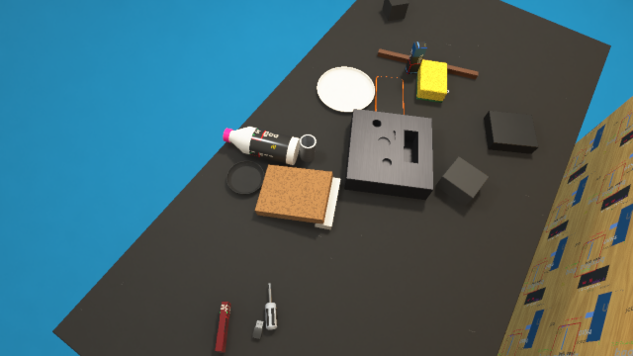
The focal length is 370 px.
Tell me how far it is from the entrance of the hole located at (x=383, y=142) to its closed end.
0.4 centimetres
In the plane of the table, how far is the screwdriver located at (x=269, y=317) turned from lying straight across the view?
84 deg
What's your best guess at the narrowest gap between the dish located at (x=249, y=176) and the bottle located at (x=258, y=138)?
1.4 centimetres
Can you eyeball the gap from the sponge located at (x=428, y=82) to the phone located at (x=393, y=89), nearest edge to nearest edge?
3.3 centimetres
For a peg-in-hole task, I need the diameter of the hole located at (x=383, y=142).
2.7 centimetres
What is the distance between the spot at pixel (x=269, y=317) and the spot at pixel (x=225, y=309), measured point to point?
8.0 centimetres
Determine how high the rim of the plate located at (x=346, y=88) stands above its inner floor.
0.8 centimetres
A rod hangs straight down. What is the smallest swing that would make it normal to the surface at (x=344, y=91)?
0 deg
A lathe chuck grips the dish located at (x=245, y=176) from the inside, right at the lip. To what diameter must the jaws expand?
7.8 centimetres
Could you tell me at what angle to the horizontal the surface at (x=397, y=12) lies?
90 deg
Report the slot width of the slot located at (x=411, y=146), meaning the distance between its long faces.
3.1 centimetres
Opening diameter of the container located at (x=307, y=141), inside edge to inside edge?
3.0 centimetres
